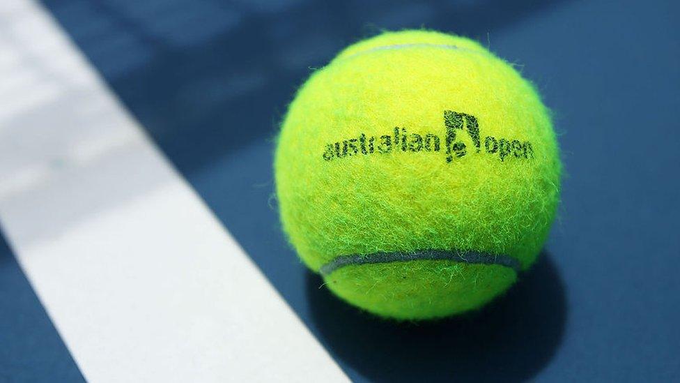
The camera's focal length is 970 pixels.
The physical width of the tennis ball located at (418, 175) comes out to 7 centimeters.
The tennis ball located at (418, 175) sits 22 centimeters from the camera.
